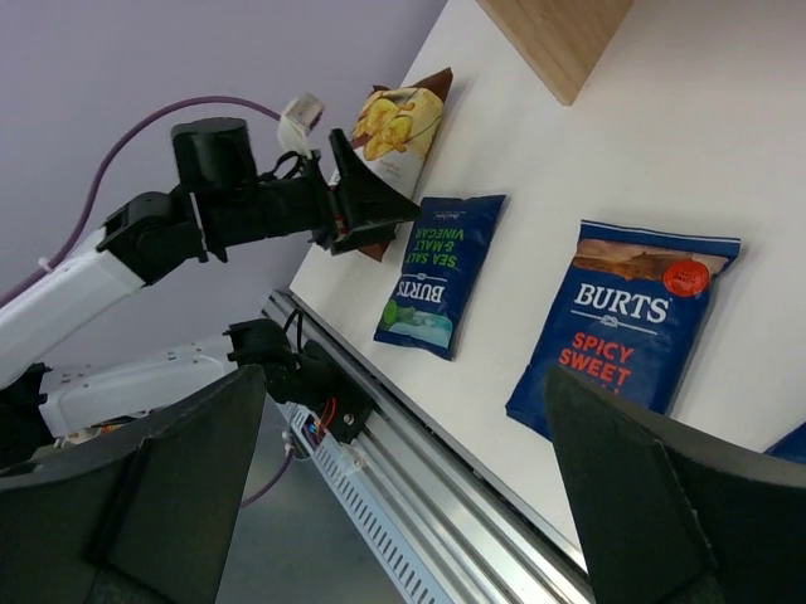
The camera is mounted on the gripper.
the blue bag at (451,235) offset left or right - 53 mm right.
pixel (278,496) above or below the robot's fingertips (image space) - Below.
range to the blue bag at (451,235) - 566 mm.
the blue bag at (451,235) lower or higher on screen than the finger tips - Higher.
